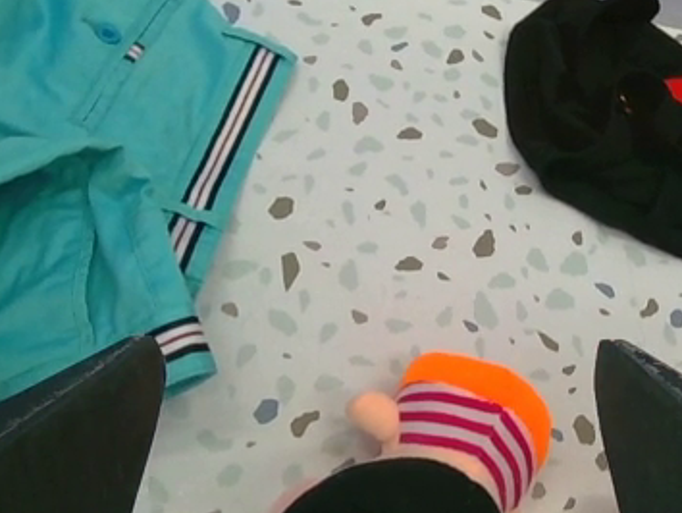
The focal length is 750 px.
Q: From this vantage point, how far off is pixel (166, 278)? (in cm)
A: 37.9 cm.
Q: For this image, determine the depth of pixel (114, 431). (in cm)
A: 12.9 cm.
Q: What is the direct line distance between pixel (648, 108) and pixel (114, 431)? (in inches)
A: 20.3 in.
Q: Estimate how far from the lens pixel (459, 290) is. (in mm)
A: 493 mm.
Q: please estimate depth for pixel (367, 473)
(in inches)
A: 13.7 in.
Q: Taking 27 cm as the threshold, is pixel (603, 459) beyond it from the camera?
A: Yes.
